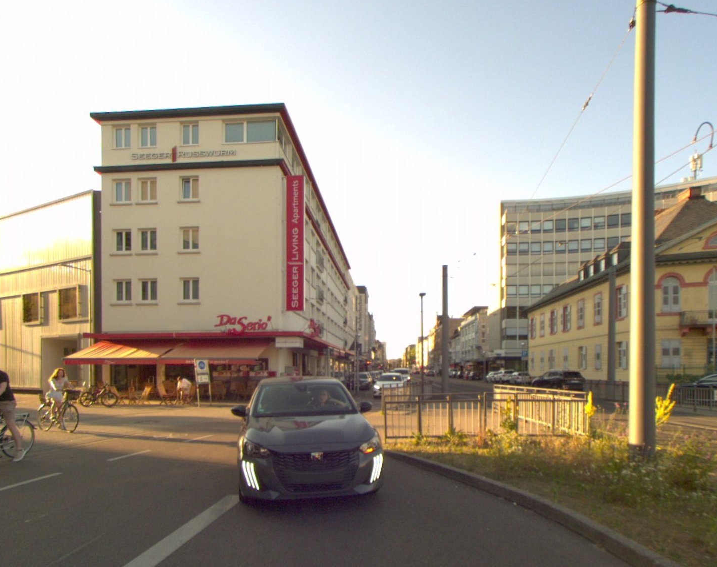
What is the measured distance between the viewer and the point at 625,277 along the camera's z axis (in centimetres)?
3403

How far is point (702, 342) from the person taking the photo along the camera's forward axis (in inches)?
1179

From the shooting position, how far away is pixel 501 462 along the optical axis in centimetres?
581

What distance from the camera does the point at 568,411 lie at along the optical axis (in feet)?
27.5

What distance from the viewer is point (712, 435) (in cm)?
1034

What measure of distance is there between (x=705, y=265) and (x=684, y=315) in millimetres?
3539

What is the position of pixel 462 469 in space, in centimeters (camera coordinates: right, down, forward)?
(157, 282, 655)

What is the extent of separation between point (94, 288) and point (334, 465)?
1029 inches

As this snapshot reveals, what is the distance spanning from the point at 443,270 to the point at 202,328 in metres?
13.4

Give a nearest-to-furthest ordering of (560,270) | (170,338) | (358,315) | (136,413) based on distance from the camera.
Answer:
(136,413), (170,338), (560,270), (358,315)

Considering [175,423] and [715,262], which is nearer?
[175,423]

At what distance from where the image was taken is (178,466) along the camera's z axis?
7436 mm

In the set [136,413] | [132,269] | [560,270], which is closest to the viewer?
[136,413]

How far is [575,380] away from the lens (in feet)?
90.6

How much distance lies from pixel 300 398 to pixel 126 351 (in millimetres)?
20528

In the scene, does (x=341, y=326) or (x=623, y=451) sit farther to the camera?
(x=341, y=326)

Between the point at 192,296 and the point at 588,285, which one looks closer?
the point at 192,296

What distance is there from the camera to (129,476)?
22.4 feet

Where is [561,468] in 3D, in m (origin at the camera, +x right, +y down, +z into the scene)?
(2.82, 2.56, 6.01)

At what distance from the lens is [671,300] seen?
31.2m

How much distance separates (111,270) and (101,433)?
16922mm

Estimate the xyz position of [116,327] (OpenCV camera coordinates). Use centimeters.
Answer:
(-1378, 253, 2550)

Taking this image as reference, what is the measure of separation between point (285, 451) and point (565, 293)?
4488 cm
